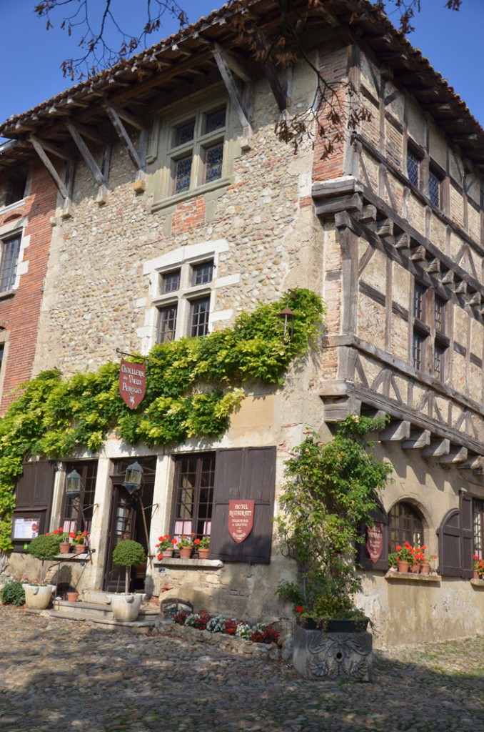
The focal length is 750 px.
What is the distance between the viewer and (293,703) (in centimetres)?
712

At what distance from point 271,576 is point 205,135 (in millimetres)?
7449

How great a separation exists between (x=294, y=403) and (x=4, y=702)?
5187 millimetres

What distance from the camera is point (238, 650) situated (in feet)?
30.1

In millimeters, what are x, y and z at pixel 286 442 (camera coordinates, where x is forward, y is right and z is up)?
(10195, 606, -1043)

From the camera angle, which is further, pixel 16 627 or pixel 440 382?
pixel 440 382

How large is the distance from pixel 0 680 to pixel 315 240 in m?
6.93

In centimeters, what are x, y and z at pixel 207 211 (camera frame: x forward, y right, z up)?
(1239, -57, 254)

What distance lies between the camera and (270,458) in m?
10.3

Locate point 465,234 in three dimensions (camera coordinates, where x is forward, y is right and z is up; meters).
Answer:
(14.05, 4.19, 2.47)

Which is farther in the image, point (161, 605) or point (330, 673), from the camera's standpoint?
point (161, 605)

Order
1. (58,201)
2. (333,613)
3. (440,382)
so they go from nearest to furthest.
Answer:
1. (333,613)
2. (440,382)
3. (58,201)

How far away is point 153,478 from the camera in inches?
474

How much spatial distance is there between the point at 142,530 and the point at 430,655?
17.8 feet

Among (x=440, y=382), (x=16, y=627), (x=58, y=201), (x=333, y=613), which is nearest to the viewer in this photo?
(x=333, y=613)

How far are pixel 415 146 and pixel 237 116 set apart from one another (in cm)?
315

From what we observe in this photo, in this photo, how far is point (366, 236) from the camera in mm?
11328

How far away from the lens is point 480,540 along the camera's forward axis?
1459 centimetres

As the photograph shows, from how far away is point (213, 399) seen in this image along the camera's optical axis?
436 inches

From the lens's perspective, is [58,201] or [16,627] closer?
[16,627]

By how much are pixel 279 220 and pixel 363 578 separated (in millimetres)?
5310

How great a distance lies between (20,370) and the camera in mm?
14977

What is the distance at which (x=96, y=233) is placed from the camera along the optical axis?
14.3 metres
